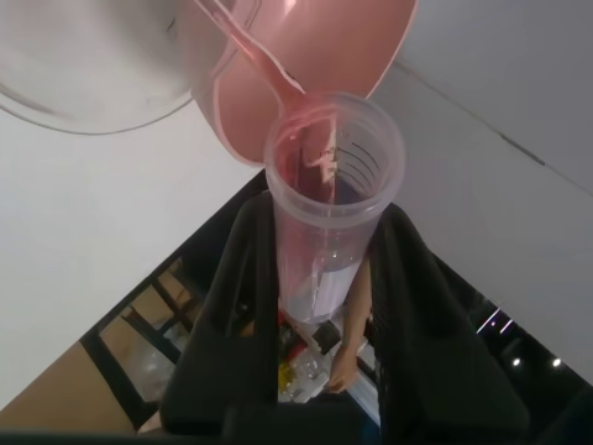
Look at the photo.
Next: the pink bowl located at <315, 36> or the spot at <472, 394>, which is closer to the camera?
the spot at <472, 394>
Under 30 centimeters from the camera, the spot at <176, 233>?
nope
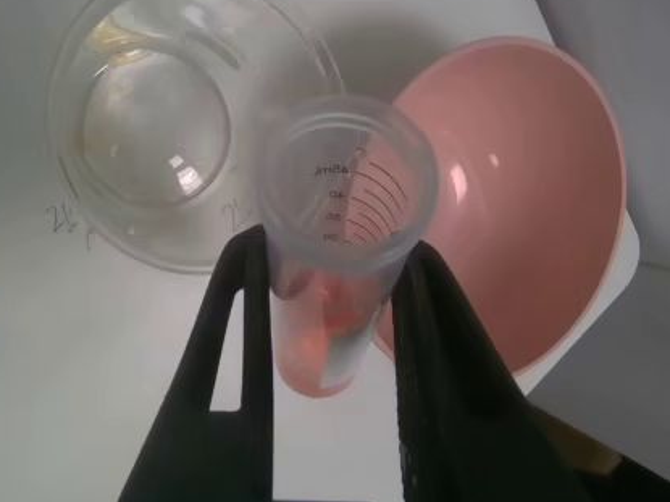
Next: the spot at <278, 57> or the spot at <625, 454>, which is closer to the camera?
the spot at <278, 57>
Under 46 centimeters from the camera, the spot at <123, 230>?
yep
